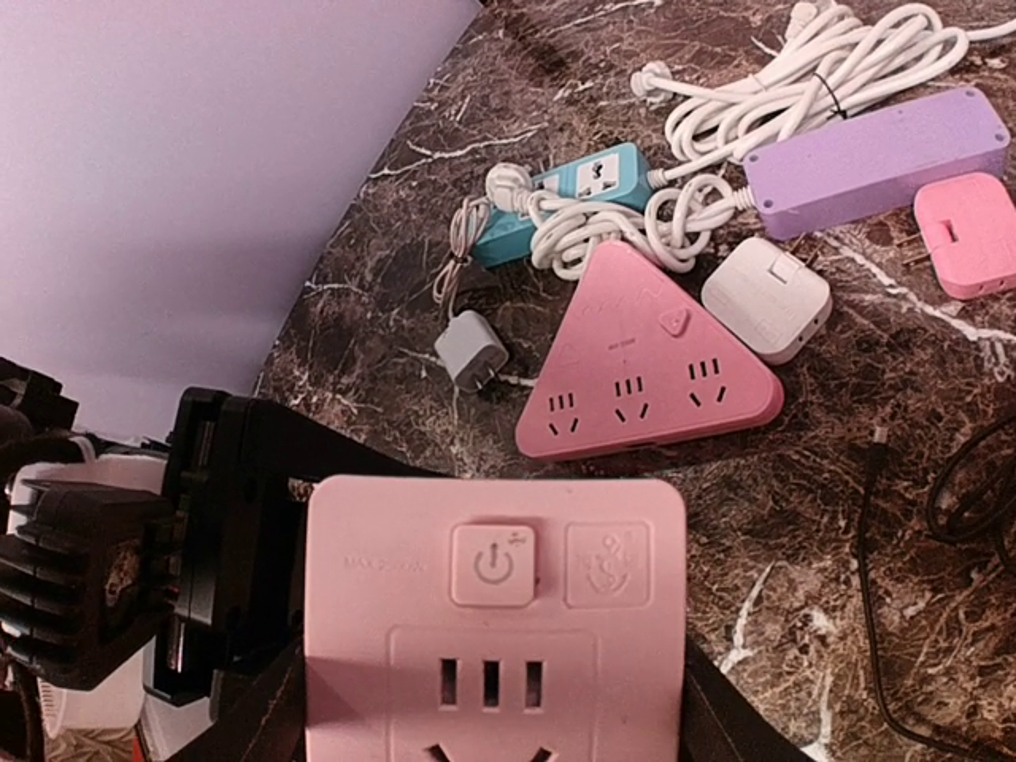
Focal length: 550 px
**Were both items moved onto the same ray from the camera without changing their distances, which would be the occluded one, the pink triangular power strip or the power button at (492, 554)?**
the pink triangular power strip

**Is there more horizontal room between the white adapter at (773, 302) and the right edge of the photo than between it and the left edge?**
no

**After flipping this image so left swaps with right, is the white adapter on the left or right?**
left

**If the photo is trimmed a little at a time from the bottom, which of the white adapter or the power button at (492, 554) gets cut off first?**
the power button

